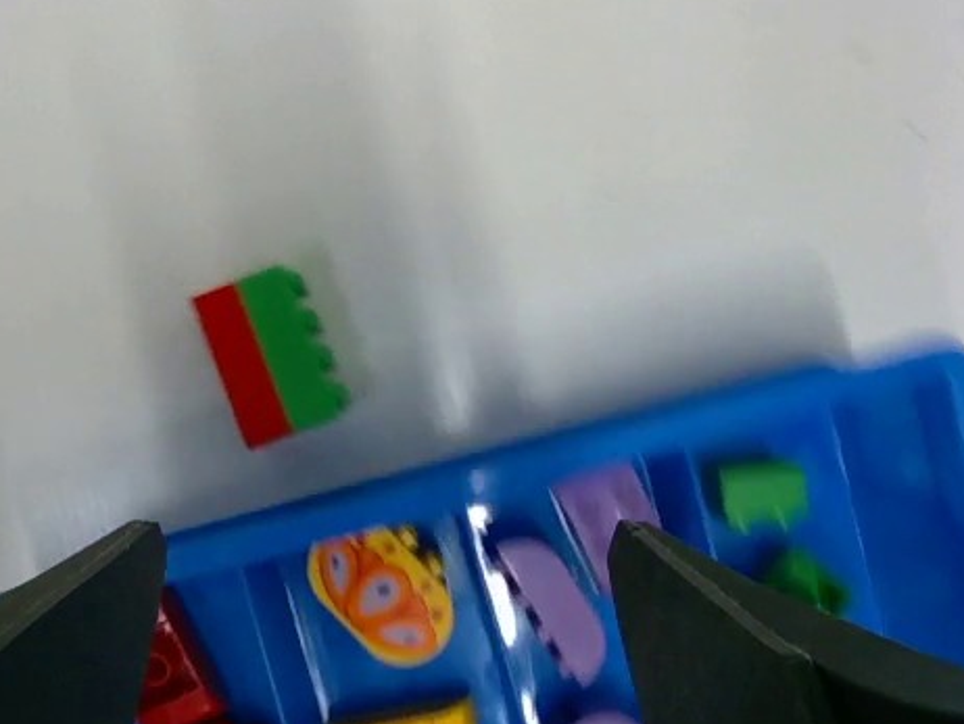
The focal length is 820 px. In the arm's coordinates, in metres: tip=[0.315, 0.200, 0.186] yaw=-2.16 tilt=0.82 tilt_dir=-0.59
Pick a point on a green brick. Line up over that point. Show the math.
Green brick: at (288, 330)
Spot straight below the gripper: (387, 476)
Gap right in the picture ≈ -0.038 m
Gap up in the picture ≈ 0.055 m
Picture right, in the arm's axes = (cos(yaw), sin(yaw)) = (cos(-2.16), sin(-2.16)) = (-0.556, -0.831)
Picture up, in the arm's axes = (-sin(yaw), cos(yaw)) = (0.831, -0.556)
Move = gap right × picture right + gap up × picture up = -0.038 × (-0.556, -0.831) + 0.055 × (0.831, -0.556) = (0.067, 0.001) m
New position = tip + move = (0.315, 0.200) + (0.067, 0.001) = (0.382, 0.201) m
Distance to move = √(0.067² + 0.001²) = 0.067 m
Lined up before moving (within 0.02 m)? 0.067 ≥ 0.02, so no
